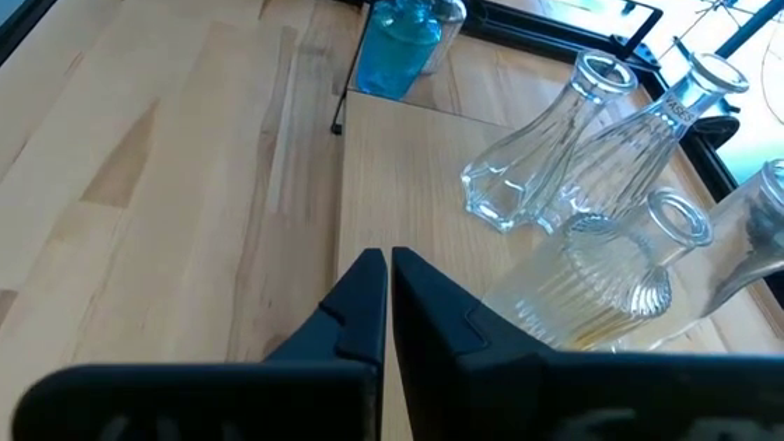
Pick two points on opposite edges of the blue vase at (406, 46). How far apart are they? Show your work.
Actual size ≈ 6.4 cm
Opposite edges: (365, 34), (431, 54)
Size in the image = √((431 - 365)² + (54 - 34)²) = 69 px
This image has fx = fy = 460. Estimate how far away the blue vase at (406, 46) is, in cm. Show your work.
Depth = focal length × actual size / size in the image = 460 × 6.4 / 69 = 42.7 cm
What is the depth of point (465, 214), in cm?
33.6
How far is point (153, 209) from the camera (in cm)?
32.3
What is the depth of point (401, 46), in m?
0.416
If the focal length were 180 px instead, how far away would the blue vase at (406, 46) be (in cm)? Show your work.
Depth = focal length × actual size / size in the image = 180 × 6.4 / 69 = 16.7 cm
